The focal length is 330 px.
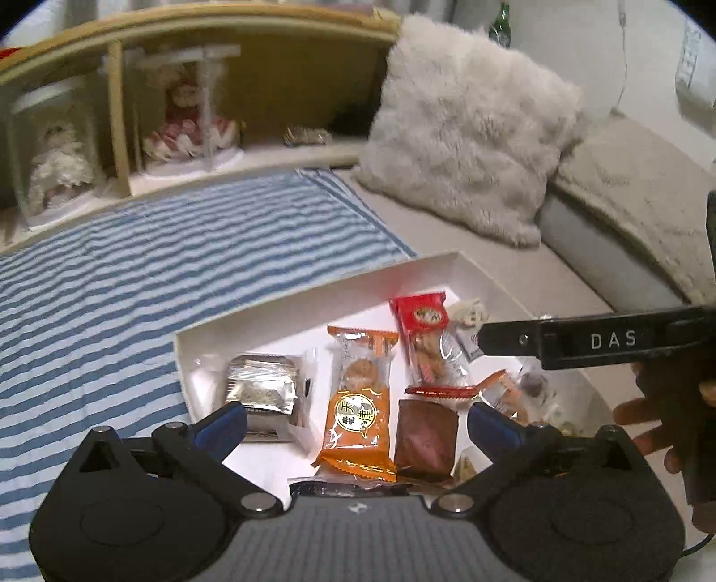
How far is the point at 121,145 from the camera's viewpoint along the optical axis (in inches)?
13.03

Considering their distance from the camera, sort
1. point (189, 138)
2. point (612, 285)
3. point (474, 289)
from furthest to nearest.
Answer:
point (612, 285) → point (189, 138) → point (474, 289)

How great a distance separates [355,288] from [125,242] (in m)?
0.29

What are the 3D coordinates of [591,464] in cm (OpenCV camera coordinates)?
(6.1, 3.6, 6.5)

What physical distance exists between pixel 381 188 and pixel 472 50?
0.30 meters

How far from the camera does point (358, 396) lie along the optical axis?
0.803 feet

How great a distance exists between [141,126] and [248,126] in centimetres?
30.0

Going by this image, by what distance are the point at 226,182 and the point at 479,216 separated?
0.42 meters

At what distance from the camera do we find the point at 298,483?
0.646ft

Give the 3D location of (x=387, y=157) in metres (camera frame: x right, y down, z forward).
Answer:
(0.051, -0.281, 0.507)

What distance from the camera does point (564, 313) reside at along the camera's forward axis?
1.471ft

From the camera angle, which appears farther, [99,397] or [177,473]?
[99,397]

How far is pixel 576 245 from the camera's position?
53.1cm

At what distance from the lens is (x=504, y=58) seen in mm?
378

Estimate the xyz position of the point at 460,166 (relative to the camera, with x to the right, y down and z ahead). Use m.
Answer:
(0.164, -0.253, 0.469)

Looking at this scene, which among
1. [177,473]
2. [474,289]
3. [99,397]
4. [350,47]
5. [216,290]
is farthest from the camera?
[350,47]

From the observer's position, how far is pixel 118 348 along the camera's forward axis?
24.9 centimetres

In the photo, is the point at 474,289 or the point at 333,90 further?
the point at 333,90

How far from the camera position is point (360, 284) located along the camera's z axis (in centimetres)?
32.2

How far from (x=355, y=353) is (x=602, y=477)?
0.23 metres

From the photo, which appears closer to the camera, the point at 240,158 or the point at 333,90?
the point at 240,158

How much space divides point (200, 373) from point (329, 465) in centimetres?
13.6

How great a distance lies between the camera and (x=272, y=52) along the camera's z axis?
54.3cm
